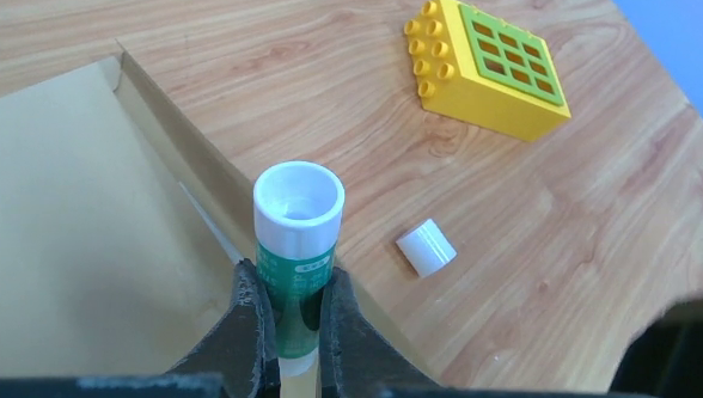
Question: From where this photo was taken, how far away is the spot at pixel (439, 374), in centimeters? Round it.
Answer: 23

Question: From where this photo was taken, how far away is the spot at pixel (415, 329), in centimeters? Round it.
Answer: 23

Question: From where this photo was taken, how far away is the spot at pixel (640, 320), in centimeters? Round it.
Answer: 34

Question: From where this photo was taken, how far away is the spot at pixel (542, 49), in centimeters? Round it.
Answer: 35

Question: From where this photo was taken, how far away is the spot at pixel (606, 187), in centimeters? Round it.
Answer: 39

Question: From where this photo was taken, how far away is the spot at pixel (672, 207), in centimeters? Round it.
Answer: 44

